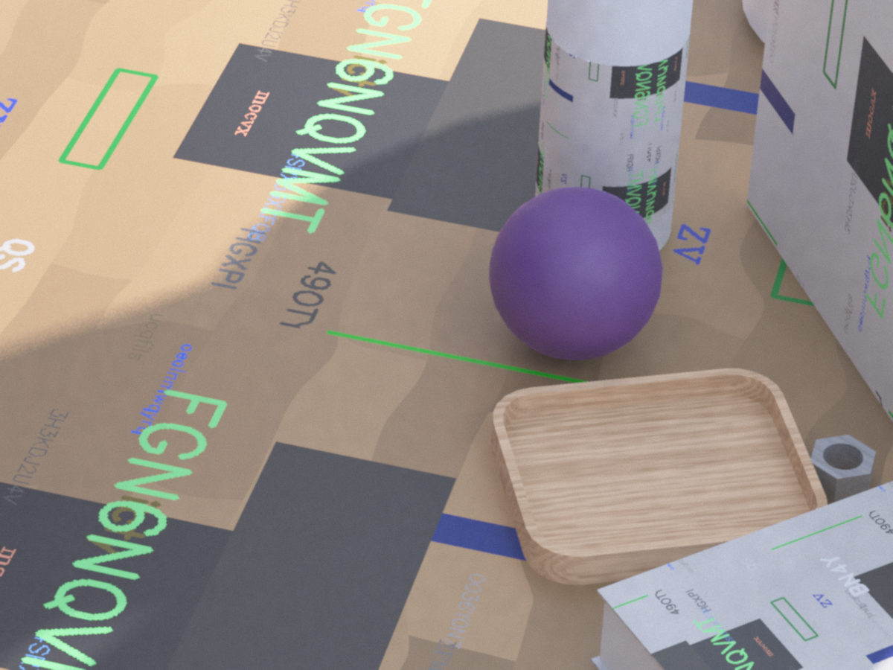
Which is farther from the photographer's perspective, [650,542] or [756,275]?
[756,275]

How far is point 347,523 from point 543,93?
0.175 metres

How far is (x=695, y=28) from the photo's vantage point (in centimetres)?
122.8

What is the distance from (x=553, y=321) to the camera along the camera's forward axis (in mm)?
1039

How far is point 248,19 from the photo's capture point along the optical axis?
1.223m

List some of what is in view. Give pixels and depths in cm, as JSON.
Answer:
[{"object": "ball", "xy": [575, 273], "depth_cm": 103.3}]

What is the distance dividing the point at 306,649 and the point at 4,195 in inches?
9.77

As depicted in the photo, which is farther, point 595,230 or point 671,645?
point 595,230

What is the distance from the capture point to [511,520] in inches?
39.74

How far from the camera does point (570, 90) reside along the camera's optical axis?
107.3cm

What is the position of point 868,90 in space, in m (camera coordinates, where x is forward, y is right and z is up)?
(1.023, 0.133, 0.077)

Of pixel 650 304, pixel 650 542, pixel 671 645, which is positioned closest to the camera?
pixel 671 645

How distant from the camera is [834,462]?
1032mm

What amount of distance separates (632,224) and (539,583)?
0.129 metres

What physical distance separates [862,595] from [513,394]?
0.148 m

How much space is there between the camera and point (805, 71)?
106.9cm

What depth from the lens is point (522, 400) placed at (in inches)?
40.92

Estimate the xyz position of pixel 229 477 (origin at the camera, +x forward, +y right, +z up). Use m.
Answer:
(1.021, -0.068, -0.045)
